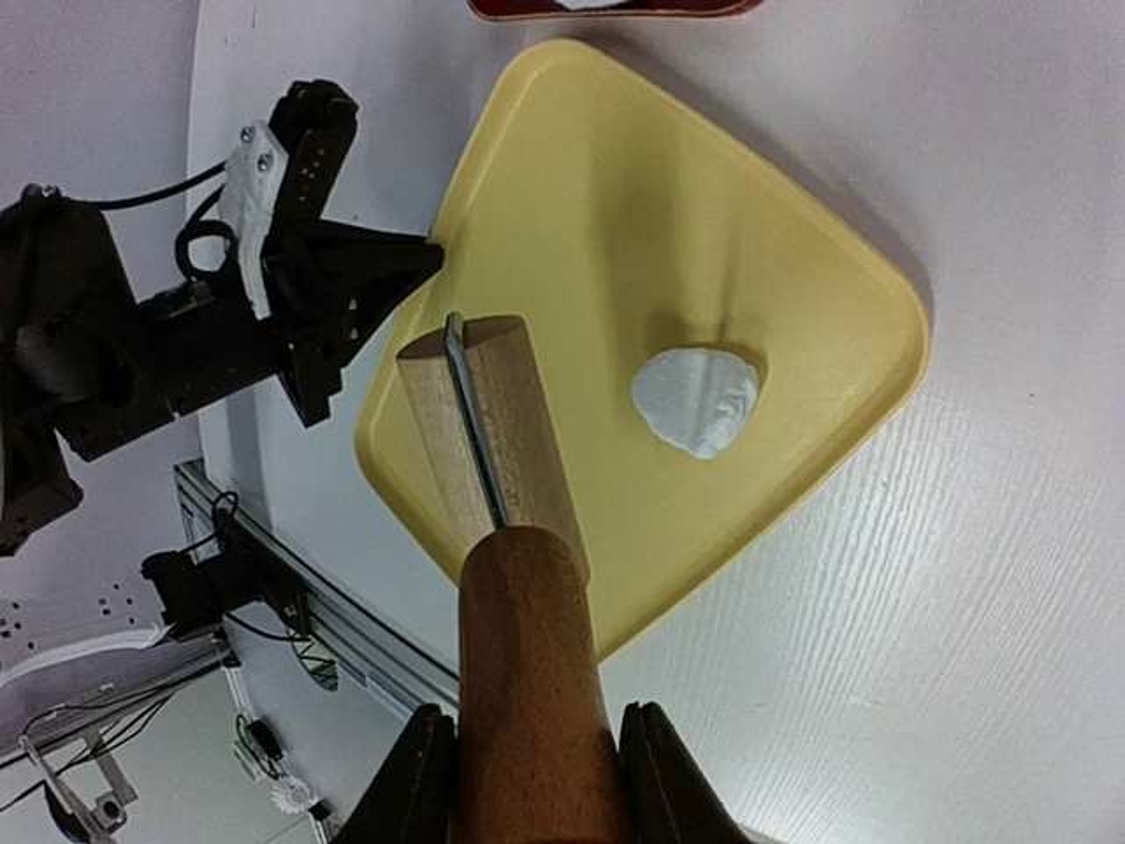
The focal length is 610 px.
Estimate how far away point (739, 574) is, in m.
0.279
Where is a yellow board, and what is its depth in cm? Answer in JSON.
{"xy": [607, 218], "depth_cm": 27.2}
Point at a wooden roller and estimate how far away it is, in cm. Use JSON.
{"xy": [498, 341], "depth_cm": 15.7}
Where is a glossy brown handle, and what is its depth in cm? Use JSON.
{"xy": [540, 769], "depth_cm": 7.0}
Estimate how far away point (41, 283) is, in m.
0.145
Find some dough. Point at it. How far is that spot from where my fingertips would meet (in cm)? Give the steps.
Where the fingertips would meet: at (563, 726), depth ≈ 9.4 cm
Dough: at (693, 394), depth ≈ 26.0 cm
Ahead = object depth - fingertip depth = 26.0 - 9.4 = 16.6 cm
Right of the fingertips ≈ 6.0 cm
Down from the fingertips ≈ -6.4 cm
Distance = √(ahead² + right² + down²) = √(16.6² + 6.0² + (-6.4)²) = 18.8 cm
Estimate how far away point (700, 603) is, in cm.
29.6
